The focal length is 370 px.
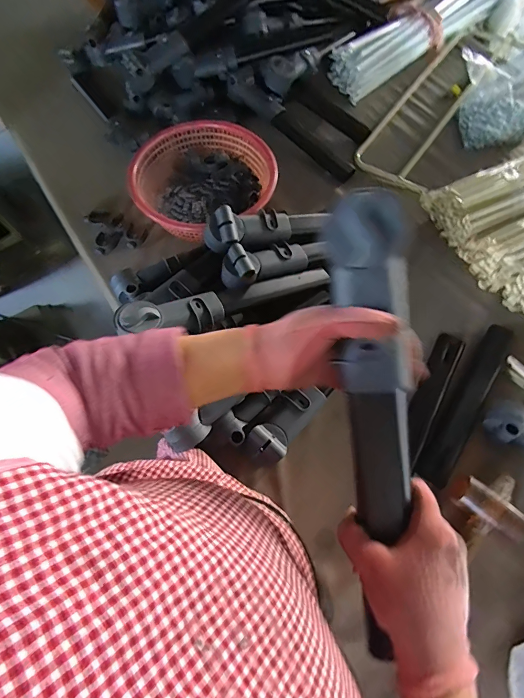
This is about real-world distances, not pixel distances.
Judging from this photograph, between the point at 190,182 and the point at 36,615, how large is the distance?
0.887 meters

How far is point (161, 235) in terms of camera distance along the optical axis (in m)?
0.815

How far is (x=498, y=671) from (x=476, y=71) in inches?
49.99

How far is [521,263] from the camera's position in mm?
682

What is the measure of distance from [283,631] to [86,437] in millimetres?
209

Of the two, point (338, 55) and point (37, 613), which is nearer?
point (37, 613)

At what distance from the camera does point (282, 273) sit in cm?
68.1

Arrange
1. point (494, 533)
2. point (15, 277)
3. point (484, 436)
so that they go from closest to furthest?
point (494, 533) → point (484, 436) → point (15, 277)

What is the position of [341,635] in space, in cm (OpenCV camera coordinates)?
(11.3, 40.9, 52.3)

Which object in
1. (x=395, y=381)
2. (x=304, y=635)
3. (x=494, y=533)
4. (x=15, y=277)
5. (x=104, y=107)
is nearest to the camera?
(x=304, y=635)

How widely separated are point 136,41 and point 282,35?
0.377m

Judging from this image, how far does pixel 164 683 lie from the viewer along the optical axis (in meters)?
0.160

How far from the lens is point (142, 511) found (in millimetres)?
198

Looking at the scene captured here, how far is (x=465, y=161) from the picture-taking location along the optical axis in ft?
3.162

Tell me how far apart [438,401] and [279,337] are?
461 mm

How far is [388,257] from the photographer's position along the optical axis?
0.964 ft

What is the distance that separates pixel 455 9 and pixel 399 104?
381mm

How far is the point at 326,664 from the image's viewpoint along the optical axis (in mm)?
220

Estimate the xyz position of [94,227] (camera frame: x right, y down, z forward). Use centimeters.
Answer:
(-37.9, -27.5, 82.8)

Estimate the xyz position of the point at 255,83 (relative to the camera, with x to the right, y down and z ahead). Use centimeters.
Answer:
(-1.6, -65.6, 90.7)

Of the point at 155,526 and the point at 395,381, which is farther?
the point at 395,381

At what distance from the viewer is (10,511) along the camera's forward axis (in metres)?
0.158

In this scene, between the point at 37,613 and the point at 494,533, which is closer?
the point at 37,613
